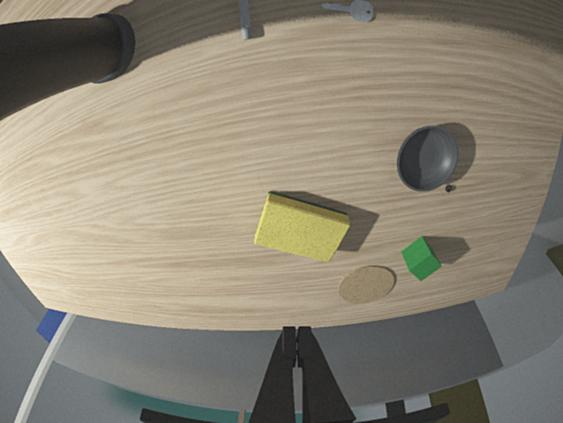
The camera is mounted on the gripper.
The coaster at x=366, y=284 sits 17 in from the camera.
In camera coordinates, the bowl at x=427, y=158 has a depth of 11 in.
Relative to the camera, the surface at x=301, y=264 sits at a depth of 16 in.
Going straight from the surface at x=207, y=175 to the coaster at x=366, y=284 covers 12 in.
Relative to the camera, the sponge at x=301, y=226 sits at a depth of 13 in.
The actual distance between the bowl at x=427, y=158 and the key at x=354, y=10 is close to 8 in.
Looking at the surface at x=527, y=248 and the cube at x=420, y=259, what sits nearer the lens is the cube at x=420, y=259.
